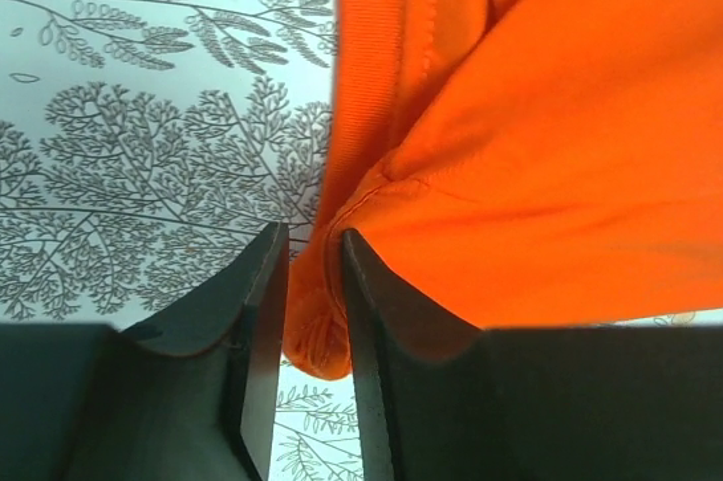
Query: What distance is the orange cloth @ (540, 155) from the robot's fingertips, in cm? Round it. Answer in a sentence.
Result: The orange cloth is 8 cm away.
